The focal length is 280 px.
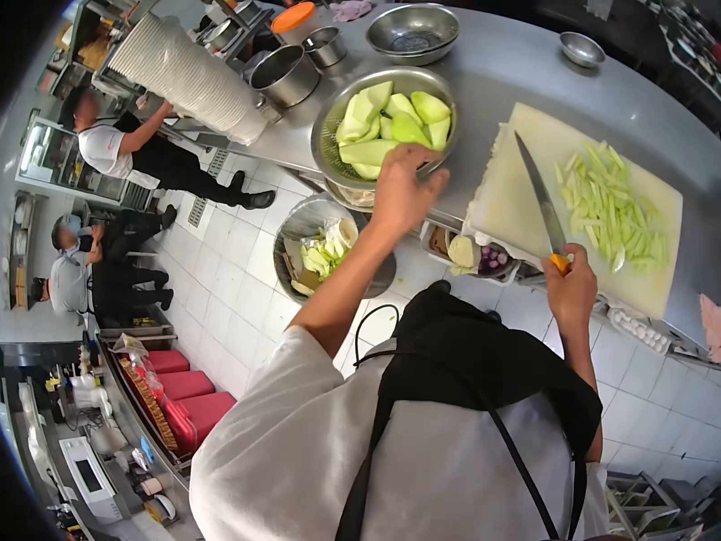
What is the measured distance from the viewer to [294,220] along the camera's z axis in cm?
103.0

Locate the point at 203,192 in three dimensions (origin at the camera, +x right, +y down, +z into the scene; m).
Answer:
(-1.005, -0.484, 1.497)

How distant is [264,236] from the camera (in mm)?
1746

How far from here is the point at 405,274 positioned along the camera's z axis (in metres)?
1.394

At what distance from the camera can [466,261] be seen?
3.129 feet

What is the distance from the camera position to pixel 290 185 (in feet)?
5.871

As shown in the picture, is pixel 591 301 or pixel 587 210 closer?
pixel 591 301

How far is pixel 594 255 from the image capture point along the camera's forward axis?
36.2 cm

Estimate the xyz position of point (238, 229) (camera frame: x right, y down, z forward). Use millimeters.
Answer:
(-873, -288, 1826)

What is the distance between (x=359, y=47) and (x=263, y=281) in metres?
1.459

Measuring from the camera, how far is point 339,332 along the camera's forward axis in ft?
1.246

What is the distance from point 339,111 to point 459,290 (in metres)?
1.002

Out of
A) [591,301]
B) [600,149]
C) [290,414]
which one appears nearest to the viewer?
[290,414]

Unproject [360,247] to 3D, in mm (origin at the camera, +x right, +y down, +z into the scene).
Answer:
(0, -29, 344)

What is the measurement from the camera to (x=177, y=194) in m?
2.269

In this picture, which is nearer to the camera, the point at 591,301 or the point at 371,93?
the point at 591,301

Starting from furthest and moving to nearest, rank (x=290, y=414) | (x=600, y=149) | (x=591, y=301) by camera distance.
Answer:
(x=600, y=149) → (x=591, y=301) → (x=290, y=414)

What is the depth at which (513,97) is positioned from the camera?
0.445m

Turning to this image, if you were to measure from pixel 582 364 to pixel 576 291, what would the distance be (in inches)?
3.97

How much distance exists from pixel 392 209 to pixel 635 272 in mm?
480

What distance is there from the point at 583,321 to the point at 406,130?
0.449 metres

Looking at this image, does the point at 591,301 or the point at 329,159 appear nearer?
the point at 591,301

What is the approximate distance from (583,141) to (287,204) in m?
1.688
